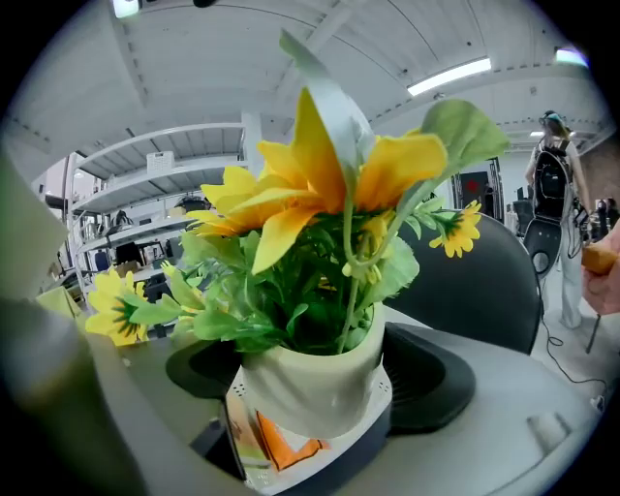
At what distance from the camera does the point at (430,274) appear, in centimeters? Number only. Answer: 17.3
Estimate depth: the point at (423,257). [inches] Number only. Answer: 7.4
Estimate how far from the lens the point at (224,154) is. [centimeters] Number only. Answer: 153.2
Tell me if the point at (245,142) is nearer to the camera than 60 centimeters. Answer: nope
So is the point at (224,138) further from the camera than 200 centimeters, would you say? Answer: nope
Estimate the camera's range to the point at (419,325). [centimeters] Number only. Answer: 16.8
